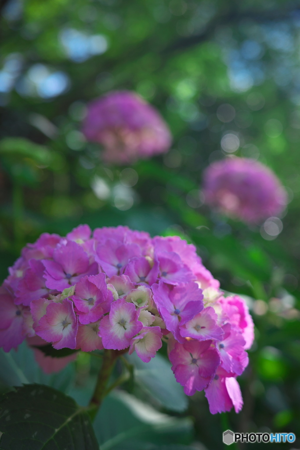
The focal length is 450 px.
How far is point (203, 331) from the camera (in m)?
0.255
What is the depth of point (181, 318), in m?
0.257
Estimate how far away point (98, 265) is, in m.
0.267
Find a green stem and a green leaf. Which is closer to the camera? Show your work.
Green stem: pixel (102, 381), depth: about 28.9 cm
Green leaf: pixel (159, 382), depth: about 36.4 cm
Compare the depths: 28.9 < 36.4
Closer: green stem
